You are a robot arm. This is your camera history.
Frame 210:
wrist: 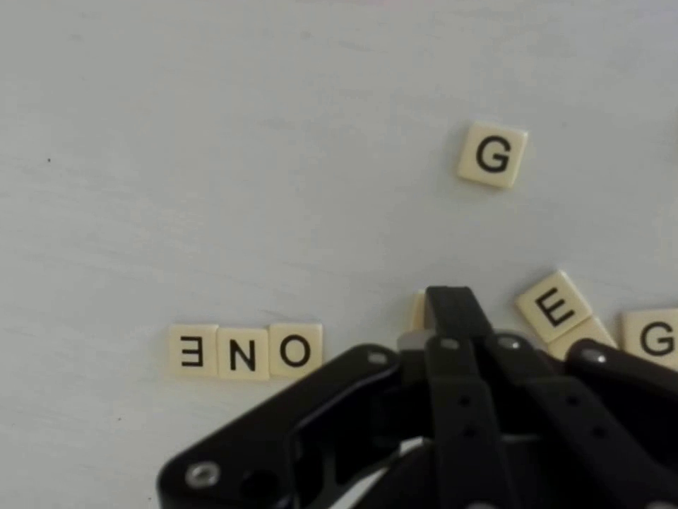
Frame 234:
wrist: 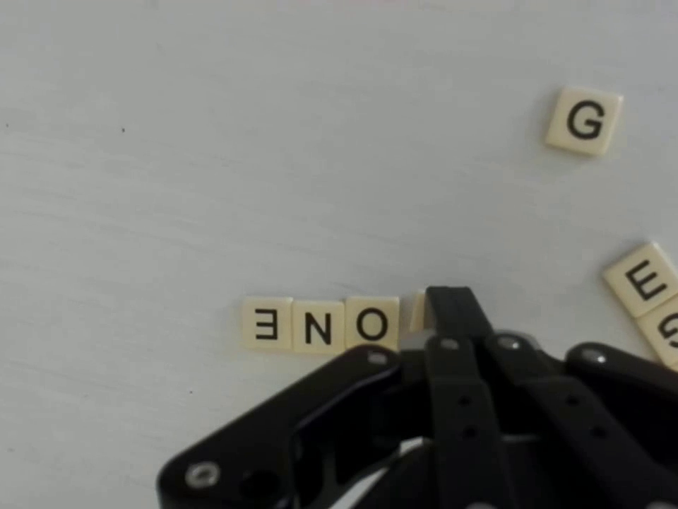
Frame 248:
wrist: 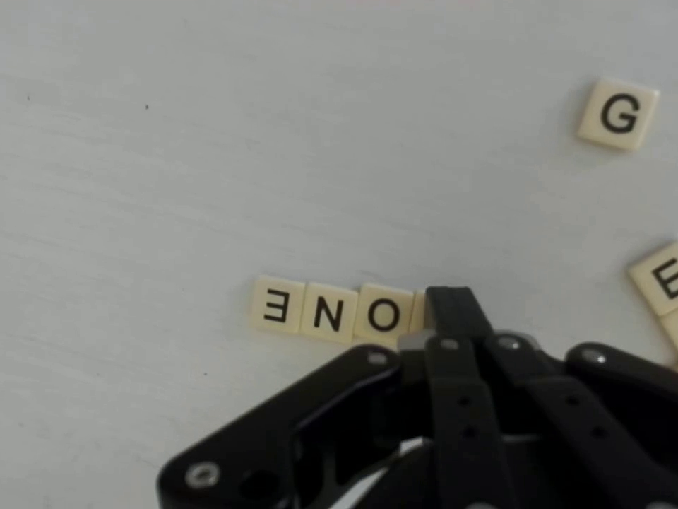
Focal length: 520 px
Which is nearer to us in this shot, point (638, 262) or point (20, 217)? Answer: point (638, 262)
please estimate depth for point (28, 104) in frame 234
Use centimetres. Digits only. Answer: 19.7
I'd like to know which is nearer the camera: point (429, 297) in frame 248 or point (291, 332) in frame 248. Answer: point (429, 297) in frame 248
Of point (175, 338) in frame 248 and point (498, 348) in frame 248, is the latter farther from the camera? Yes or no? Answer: No
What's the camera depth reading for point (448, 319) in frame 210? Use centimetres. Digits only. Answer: 14.2
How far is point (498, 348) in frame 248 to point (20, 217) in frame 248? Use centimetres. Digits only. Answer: 18.2
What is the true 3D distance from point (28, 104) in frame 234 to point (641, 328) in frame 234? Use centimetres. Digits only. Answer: 23.1
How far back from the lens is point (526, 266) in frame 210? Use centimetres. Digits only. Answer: 17.4
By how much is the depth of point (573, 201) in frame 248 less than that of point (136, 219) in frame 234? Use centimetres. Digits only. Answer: 3.2
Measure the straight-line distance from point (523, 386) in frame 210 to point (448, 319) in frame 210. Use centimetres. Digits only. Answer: 4.0
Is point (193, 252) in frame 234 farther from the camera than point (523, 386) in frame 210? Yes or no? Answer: Yes
